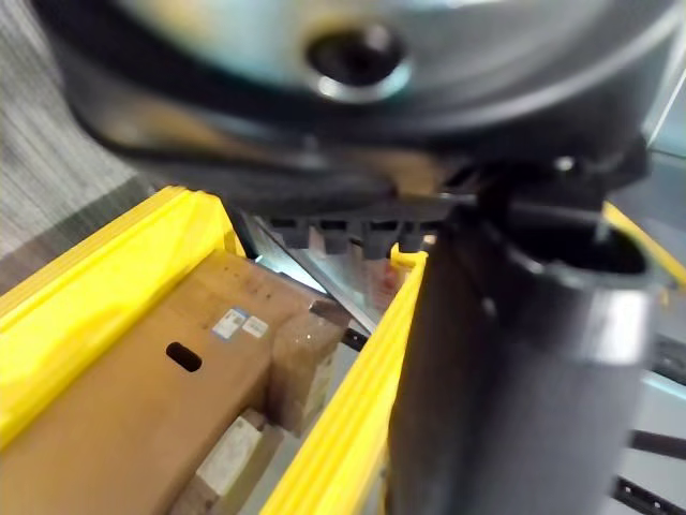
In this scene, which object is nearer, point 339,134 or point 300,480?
point 339,134

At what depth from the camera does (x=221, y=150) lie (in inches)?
2.04

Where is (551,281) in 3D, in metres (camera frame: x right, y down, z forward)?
(0.027, 0.001, 0.044)

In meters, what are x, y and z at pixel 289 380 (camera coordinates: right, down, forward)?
(-0.119, 0.181, 0.563)

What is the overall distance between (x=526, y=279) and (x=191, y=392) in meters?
0.60

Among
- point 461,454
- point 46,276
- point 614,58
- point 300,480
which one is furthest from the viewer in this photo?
point 46,276

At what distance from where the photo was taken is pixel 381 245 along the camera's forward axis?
107mm

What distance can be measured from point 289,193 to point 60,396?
728mm

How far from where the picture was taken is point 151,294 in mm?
632

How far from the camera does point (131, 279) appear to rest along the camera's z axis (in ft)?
1.95

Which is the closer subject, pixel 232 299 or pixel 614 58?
pixel 614 58

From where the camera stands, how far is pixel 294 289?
636 mm

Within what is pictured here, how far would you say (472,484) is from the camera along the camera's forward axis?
6.1 cm

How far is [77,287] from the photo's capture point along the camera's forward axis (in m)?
0.52

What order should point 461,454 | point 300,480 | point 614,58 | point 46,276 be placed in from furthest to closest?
point 46,276, point 300,480, point 461,454, point 614,58

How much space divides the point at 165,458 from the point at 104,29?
1.922 ft

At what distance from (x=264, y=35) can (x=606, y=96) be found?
1.80 inches

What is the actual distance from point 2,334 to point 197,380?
27.9cm

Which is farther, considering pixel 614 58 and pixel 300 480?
pixel 300 480

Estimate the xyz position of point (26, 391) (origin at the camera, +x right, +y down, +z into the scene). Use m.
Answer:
(-0.541, 0.184, 0.512)

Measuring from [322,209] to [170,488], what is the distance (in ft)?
1.81

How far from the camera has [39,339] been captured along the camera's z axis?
503 millimetres

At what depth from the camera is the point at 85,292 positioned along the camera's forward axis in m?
0.54
